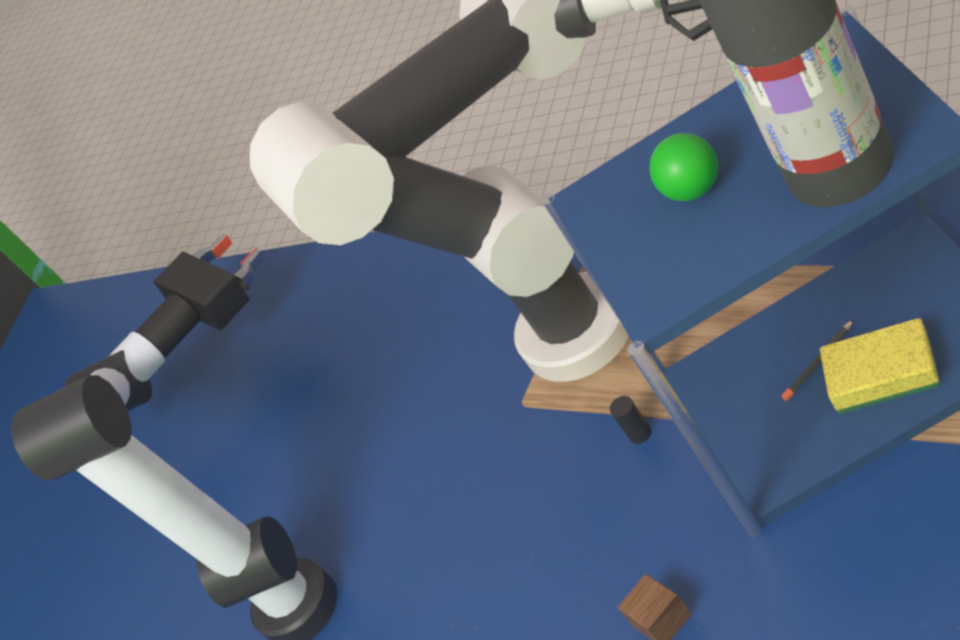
camera range to the spot at 33,384 = 6.7 feet
depth of the pencil at 814,364 = 4.5 feet
nearer to lens (the cylinder at 630,419 / the ball at 683,167) = the ball
est. distance the pencil at 814,364 to the spot at 933,301 = 0.4 feet
